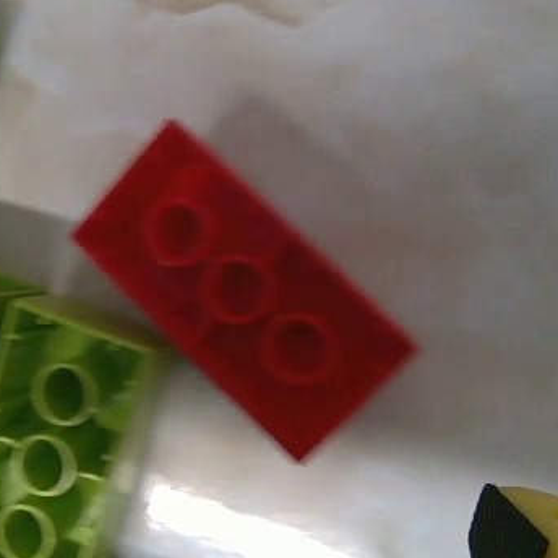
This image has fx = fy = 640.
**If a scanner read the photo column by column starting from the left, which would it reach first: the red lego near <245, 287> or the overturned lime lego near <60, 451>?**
The overturned lime lego.

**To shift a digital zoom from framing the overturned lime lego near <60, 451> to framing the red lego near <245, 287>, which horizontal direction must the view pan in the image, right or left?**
Right.

